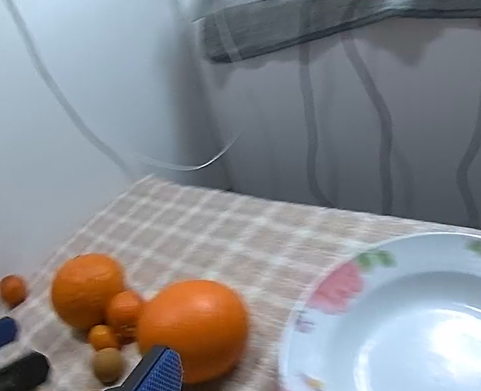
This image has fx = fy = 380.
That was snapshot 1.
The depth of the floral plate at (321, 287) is 23.1 centimetres.
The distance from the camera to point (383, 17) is 37.4 centimetres.
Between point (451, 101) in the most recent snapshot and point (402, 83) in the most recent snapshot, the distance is 6.4 centimetres.
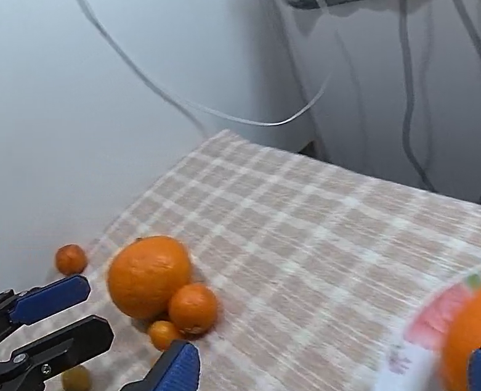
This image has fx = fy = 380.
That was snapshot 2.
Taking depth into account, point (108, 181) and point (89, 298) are 15.0 centimetres apart.
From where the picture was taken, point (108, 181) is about 45.3 centimetres away.
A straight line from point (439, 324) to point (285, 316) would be 11.0 centimetres long.
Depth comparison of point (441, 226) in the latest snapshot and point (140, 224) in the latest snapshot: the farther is point (140, 224) in the latest snapshot.
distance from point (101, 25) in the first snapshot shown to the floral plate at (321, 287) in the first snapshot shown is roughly 46.8 centimetres
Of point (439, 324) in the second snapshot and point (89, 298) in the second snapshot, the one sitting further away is point (89, 298) in the second snapshot.
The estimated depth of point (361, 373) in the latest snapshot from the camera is 19.5 centimetres.
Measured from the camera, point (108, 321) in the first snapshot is 28.8 centimetres away.
